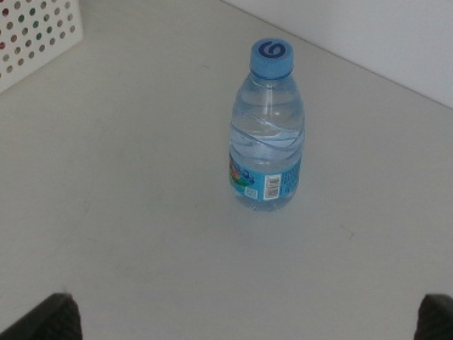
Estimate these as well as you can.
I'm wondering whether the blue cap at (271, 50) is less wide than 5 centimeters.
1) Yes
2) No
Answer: 1
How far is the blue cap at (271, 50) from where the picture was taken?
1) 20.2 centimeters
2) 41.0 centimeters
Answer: 2
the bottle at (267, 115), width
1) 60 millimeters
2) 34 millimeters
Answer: 1
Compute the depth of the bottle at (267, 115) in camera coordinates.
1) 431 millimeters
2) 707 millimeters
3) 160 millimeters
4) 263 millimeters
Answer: 1
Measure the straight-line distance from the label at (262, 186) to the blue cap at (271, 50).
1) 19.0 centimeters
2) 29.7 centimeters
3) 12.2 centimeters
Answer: 3
